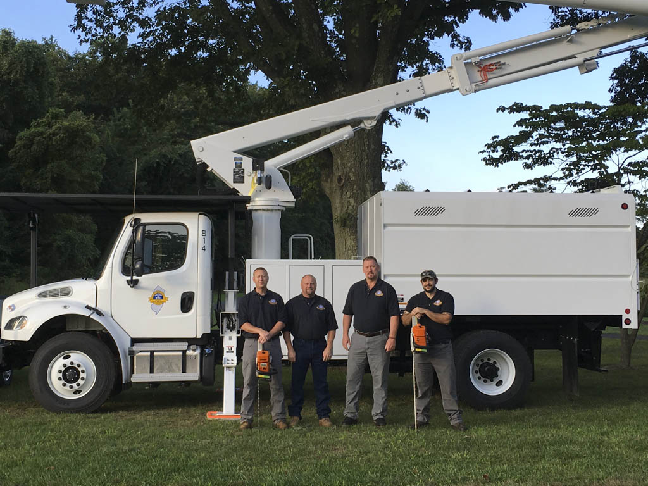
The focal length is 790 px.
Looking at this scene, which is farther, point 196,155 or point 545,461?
point 196,155

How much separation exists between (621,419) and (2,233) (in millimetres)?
30113

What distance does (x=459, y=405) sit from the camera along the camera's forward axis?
10.2m

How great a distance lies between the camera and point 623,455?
275 inches

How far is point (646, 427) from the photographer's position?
27.5 feet

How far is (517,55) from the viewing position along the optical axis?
37.7ft

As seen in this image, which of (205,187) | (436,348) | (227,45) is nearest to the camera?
(436,348)

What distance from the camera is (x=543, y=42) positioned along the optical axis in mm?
11500

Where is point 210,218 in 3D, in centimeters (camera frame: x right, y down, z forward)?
(-150, -32, 1040)

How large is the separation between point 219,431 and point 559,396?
17.5 ft

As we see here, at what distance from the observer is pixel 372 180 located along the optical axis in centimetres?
1487

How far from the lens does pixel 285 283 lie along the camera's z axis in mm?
9711

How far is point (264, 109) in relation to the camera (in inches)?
714

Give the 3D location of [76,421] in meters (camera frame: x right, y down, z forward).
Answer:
(-2.78, 2.00, 8.84)

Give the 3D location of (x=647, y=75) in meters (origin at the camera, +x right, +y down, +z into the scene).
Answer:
(6.93, -3.58, 16.89)

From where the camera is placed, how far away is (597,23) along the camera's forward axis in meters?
11.4

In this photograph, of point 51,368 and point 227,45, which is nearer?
point 51,368

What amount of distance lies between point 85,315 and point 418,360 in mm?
4043

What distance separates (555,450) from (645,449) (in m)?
0.87

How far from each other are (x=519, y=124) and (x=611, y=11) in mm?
4951

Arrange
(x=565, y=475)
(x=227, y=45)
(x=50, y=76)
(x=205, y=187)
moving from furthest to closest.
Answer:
(x=50, y=76)
(x=227, y=45)
(x=205, y=187)
(x=565, y=475)

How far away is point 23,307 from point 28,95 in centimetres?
2709

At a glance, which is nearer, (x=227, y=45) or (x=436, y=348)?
(x=436, y=348)
